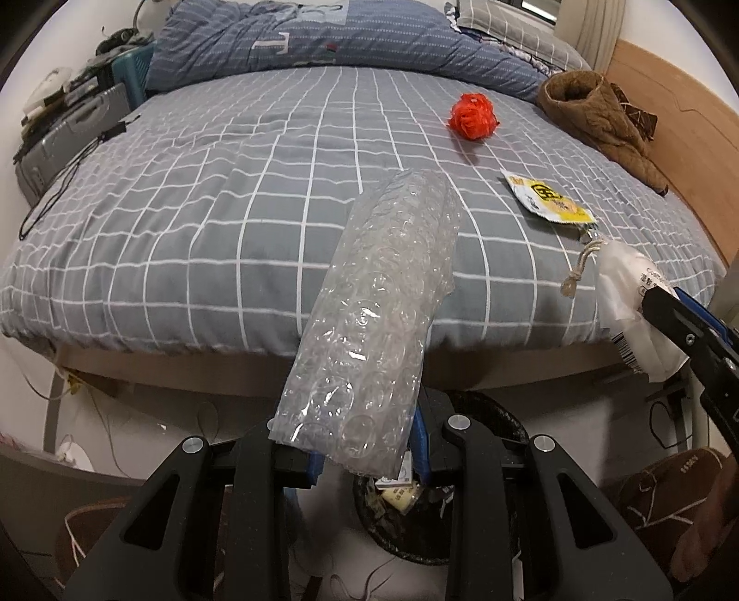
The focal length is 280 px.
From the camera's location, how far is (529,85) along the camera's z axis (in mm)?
673

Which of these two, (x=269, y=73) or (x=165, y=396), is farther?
(x=269, y=73)

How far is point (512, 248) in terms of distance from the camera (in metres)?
0.22

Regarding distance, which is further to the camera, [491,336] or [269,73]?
[269,73]

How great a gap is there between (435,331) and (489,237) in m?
0.09

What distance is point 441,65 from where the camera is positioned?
682 mm

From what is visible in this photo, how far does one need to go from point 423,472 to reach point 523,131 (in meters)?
0.65

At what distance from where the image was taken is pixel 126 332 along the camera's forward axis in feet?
0.64

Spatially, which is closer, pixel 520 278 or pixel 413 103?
pixel 520 278

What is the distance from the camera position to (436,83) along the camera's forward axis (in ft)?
2.13

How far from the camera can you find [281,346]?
0.698 feet

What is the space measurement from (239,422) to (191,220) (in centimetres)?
54.3

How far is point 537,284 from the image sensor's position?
21.4 centimetres

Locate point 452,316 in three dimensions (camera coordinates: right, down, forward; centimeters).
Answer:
(6.6, 1.0, 21.2)

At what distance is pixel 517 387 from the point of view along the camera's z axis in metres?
0.69

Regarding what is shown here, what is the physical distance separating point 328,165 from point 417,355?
25.8cm

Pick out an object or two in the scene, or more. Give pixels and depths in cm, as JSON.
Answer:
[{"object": "bubble-wrap sleeve", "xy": [379, 323], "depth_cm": 8.4}]

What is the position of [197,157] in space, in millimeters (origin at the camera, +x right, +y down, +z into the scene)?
(-210, -181, 273)
